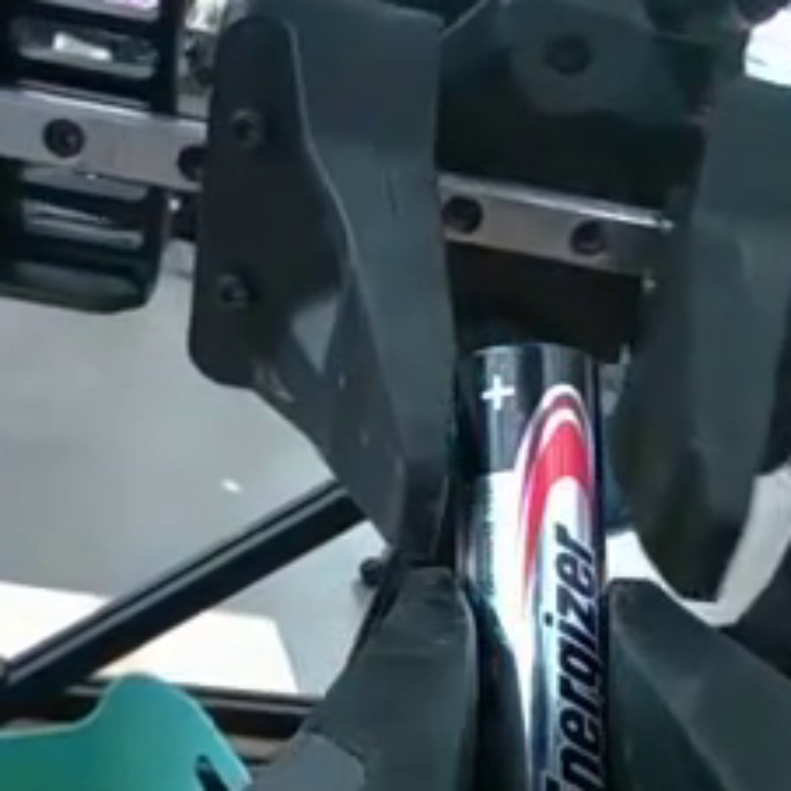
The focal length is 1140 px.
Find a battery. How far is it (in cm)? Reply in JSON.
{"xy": [526, 537], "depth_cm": 10.2}
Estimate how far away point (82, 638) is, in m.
0.541
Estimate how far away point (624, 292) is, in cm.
18.8
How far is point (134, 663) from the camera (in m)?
0.668
